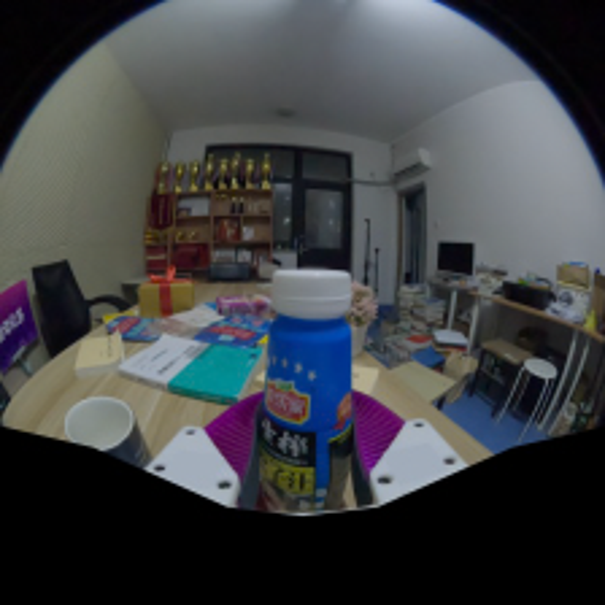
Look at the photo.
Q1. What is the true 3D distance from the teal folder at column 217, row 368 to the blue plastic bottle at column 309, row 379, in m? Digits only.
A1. 0.357

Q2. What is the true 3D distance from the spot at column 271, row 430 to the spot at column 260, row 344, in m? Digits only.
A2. 0.434

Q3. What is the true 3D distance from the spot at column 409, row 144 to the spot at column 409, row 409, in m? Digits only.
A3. 3.980

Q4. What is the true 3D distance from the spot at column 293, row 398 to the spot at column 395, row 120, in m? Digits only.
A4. 3.879

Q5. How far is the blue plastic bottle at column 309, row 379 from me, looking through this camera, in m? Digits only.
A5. 0.100

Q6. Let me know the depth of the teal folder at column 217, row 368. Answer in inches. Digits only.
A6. 15.9

